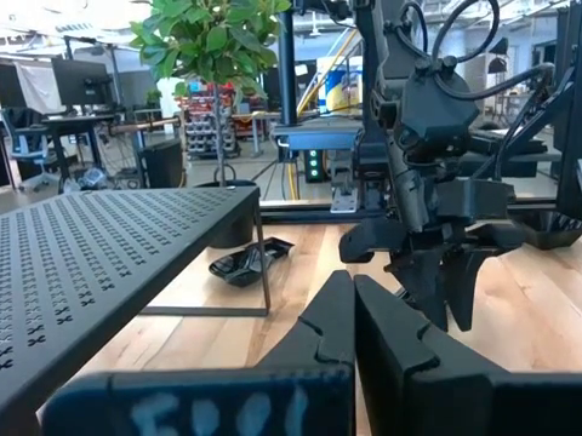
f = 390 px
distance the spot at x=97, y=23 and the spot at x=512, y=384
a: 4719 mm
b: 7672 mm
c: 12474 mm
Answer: a
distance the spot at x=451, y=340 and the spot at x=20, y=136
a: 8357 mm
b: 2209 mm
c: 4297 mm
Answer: c
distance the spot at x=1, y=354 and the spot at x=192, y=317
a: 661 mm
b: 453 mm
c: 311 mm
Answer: c
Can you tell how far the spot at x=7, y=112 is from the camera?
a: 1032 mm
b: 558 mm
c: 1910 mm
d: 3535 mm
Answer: d
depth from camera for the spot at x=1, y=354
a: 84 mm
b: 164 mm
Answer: b
